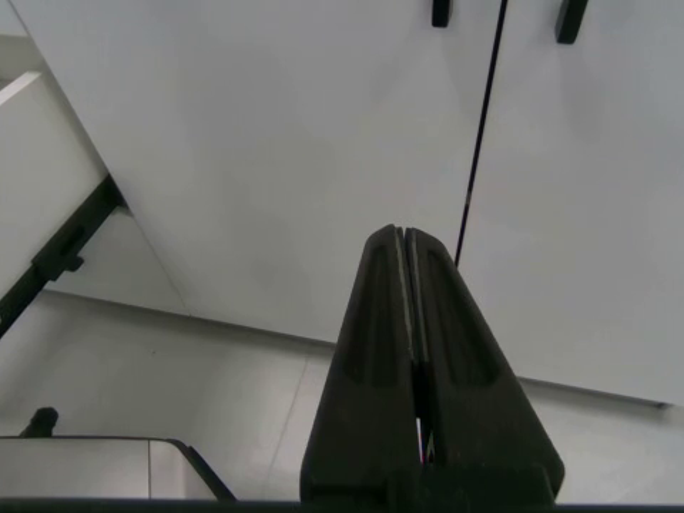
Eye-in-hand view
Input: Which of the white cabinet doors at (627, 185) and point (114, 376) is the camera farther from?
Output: Of the white cabinet doors at (627, 185) and point (114, 376), the one sitting further away is point (114, 376).
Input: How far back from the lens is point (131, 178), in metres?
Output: The z-distance from the camera to point (131, 178) is 0.517 metres.
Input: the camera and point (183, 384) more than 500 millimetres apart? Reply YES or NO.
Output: YES
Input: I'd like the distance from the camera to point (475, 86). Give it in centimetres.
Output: Measured from the camera, point (475, 86) is 33.7 centimetres away.
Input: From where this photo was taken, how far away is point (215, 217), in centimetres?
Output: In camera coordinates, point (215, 217) has a depth of 53.5 centimetres.
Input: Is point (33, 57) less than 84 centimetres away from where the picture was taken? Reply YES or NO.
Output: YES
